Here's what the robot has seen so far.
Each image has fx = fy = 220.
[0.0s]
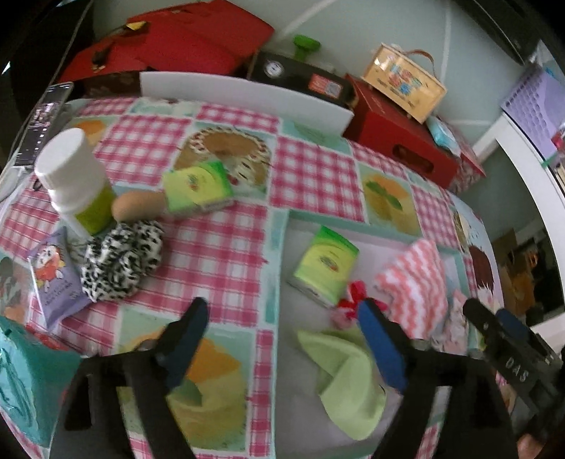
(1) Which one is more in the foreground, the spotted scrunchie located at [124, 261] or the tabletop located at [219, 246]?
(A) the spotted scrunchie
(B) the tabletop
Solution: (A) the spotted scrunchie
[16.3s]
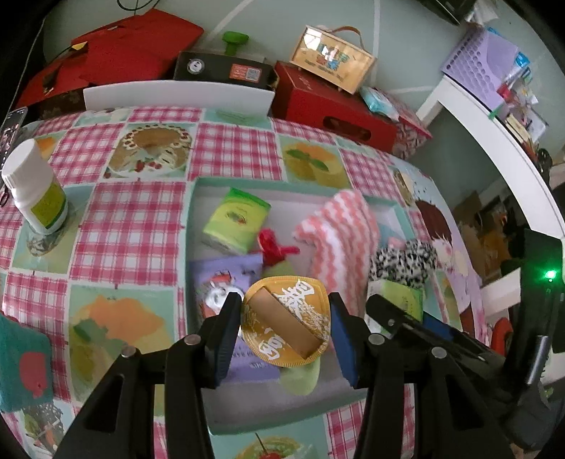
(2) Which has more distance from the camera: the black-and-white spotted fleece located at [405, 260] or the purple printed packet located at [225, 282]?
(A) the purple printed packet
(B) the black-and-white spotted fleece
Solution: (B) the black-and-white spotted fleece
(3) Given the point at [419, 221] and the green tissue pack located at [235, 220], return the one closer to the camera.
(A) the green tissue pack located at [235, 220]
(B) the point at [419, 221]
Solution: (A) the green tissue pack located at [235, 220]
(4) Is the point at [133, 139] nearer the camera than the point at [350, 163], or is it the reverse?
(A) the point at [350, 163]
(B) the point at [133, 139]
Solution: (B) the point at [133, 139]
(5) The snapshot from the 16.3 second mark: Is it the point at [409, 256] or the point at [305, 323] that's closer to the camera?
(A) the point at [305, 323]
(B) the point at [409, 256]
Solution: (A) the point at [305, 323]
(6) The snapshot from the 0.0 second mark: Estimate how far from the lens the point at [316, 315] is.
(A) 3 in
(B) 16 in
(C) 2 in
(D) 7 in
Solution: (D) 7 in
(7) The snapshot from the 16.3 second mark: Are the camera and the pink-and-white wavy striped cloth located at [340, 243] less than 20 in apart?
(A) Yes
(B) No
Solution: (A) Yes
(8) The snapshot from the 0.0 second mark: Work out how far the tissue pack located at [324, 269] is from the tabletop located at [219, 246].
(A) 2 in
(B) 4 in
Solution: (B) 4 in
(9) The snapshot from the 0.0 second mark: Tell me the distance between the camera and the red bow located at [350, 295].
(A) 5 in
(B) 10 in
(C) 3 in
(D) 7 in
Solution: (D) 7 in
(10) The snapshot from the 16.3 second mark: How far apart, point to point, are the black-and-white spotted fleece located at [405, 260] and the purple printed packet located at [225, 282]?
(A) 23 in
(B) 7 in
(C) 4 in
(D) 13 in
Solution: (B) 7 in
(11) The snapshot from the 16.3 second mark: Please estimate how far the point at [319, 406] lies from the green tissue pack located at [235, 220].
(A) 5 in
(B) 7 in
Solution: (B) 7 in
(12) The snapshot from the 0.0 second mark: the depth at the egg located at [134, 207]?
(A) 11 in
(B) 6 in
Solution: (B) 6 in
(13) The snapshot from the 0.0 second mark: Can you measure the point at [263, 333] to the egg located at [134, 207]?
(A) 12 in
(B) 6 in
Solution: (B) 6 in
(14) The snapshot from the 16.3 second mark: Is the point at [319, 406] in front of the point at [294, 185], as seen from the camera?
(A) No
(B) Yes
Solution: (B) Yes
